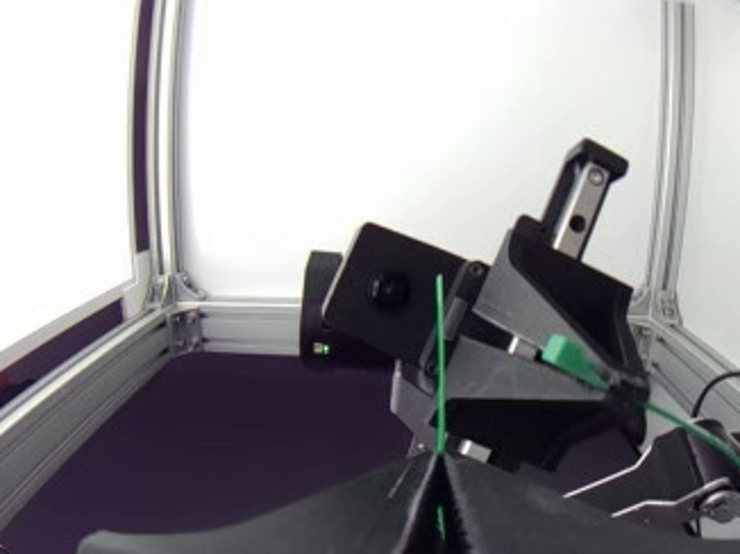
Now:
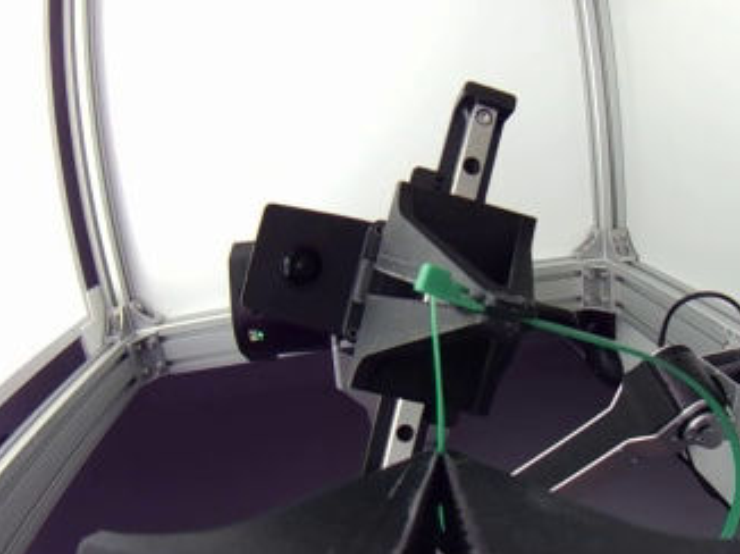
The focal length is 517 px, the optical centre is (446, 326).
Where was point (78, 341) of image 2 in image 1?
[118, 302]
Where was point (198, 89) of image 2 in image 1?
[282, 78]
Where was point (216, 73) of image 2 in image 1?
[302, 66]
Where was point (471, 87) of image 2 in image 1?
[587, 144]
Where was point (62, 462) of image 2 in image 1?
[83, 417]
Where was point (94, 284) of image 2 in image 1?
[144, 249]
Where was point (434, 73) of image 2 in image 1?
[523, 113]
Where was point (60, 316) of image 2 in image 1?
[108, 275]
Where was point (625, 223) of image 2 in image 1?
[675, 286]
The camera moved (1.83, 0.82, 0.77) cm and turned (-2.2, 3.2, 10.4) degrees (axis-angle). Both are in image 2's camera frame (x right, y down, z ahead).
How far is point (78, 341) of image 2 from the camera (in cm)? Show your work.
In image 1: (118, 302)
Lens distortion: too large to triangulate
Depth: about 58.1 cm
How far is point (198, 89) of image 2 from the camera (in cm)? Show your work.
In image 1: (282, 78)
Lens distortion: too large to triangulate
Depth: about 61.1 cm
